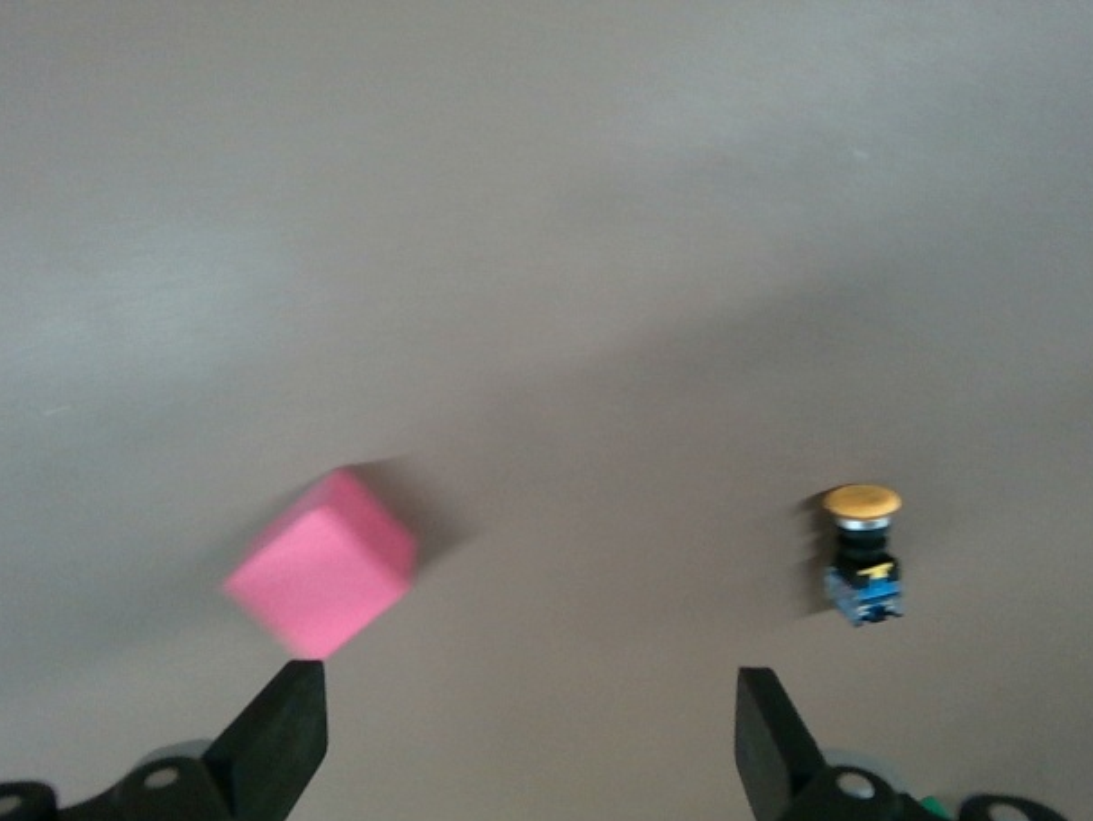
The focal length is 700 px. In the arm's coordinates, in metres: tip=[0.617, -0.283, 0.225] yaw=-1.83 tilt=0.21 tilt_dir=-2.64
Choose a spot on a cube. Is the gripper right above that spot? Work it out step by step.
Cube: at (330, 563)
Going straight down, the gripper lands at: (496, 459)
Error right in the picture ~ -0.081 m
Error up in the picture ~ -0.031 m
Picture right, in the arm's axes = (cos(yaw), sin(yaw)) = (cos(-1.83), sin(-1.83)) = (-0.256, -0.967)
Picture up, in the arm's axes = (-sin(yaw), cos(yaw)) = (0.967, -0.256)
Move = error right * picture right + error up * picture up = -0.081 * (-0.256, -0.967) + (-0.031) * (0.967, -0.256) = (-0.009, 0.086) m
New position = tip + move = (0.617, -0.283) + (-0.009, 0.086) = (0.608, -0.197) m
Distance to move = sqrt((-0.009)**2 + 0.086**2) = 0.086 m
Lined up (within 0.02 m)? 0.086 >= 0.02, so no
